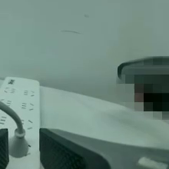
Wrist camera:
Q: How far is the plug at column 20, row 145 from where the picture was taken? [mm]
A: Roughly 116 mm.
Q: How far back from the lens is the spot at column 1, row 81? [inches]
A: Roughly 10.6 in.
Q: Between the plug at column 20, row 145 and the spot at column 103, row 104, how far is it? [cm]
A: Roughly 27.4 cm.
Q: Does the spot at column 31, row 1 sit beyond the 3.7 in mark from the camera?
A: Yes.
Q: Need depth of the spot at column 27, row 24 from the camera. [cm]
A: Roughly 24.0 cm.
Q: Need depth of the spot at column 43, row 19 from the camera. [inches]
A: Roughly 10.0 in.
